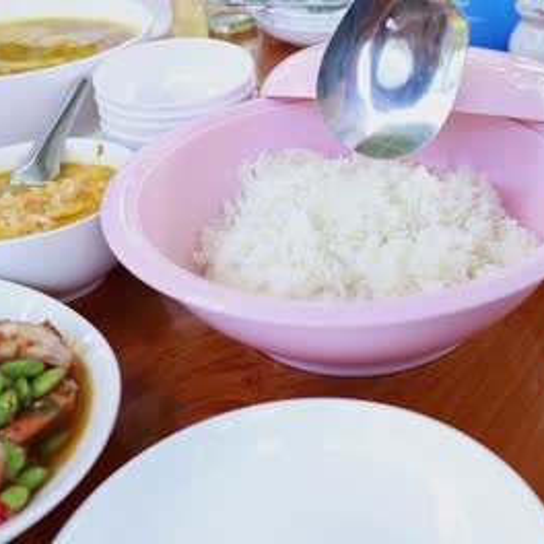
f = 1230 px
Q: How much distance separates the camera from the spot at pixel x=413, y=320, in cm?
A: 59.9 cm.
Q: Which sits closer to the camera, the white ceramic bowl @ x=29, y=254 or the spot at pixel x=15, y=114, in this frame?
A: The white ceramic bowl @ x=29, y=254.
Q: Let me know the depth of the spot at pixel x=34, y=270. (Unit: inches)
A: 27.6 in.
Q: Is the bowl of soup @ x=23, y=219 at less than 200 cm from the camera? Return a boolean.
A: True
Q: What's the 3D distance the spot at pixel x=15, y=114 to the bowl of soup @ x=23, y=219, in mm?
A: 151 mm.
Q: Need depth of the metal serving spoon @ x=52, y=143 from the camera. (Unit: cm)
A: 78.3 cm.
